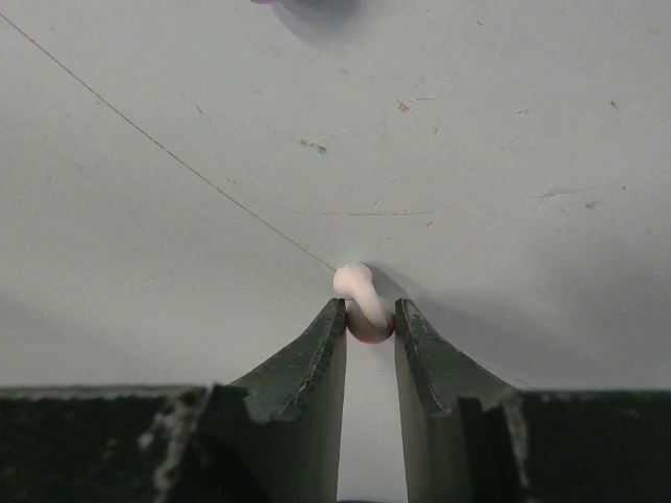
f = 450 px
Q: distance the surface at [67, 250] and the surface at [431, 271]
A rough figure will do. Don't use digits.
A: Twelve centimetres.
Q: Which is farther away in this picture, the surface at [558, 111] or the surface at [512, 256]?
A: The surface at [512, 256].
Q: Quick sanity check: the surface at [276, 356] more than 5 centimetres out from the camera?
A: Yes.
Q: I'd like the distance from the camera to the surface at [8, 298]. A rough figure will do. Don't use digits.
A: Seventeen centimetres.
